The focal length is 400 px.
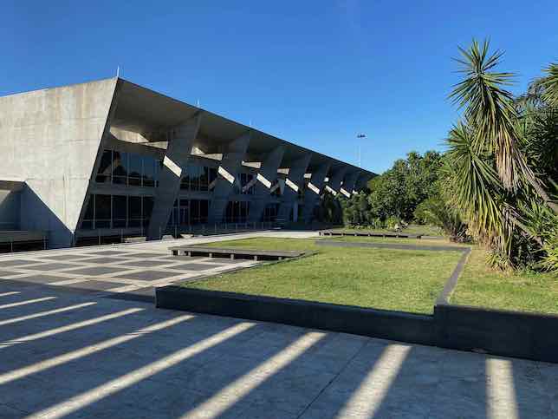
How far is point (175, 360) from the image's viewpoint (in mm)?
5418

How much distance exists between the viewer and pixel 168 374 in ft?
16.2

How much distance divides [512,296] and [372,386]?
4.61 meters

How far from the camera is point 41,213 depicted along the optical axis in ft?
86.5

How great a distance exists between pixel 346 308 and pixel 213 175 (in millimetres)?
36909

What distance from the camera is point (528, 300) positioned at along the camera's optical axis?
723cm

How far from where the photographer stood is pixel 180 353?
5.70 metres

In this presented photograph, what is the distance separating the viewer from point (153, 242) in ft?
87.4

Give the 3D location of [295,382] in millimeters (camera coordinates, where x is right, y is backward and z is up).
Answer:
(187, -4684, -2021)

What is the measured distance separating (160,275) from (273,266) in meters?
3.72

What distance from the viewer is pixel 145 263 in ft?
53.1

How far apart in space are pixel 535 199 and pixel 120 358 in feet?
32.2

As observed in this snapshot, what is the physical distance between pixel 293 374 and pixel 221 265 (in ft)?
36.0

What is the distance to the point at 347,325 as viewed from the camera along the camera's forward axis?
6621 mm

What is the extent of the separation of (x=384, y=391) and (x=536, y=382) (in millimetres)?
1867

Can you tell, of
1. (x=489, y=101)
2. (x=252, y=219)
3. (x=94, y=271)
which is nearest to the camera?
(x=489, y=101)

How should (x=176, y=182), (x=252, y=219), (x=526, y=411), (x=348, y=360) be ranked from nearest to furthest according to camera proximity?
(x=526, y=411) → (x=348, y=360) → (x=176, y=182) → (x=252, y=219)

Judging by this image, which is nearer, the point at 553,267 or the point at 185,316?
the point at 185,316

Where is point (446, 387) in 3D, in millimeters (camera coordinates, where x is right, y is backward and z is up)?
(1915, -4586, -2029)

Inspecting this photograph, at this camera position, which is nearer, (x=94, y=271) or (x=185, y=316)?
(x=185, y=316)

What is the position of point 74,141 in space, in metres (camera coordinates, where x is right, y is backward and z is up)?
(-12.88, -25.23, 4.25)

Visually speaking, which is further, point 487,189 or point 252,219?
point 252,219

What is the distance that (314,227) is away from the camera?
163 ft
